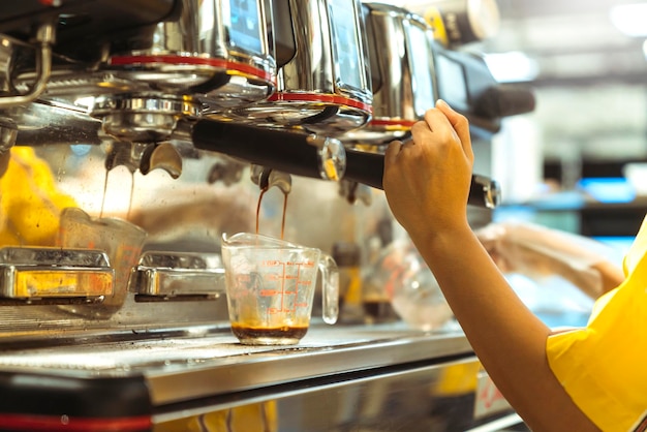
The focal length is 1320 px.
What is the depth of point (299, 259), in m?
1.211
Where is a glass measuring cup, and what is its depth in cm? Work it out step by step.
Pixel: (275, 287)
Endpoints: (222, 258), (336, 320)
Size in pixels = √((336 − 222)² + (320 − 258)²) = 130 px
Real size ≈ 11.8 cm
Depth = focal length × real size / size in pixels = 1320 × 11.8 / 130 = 119.8 cm
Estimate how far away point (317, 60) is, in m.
1.159
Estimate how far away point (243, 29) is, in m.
1.042
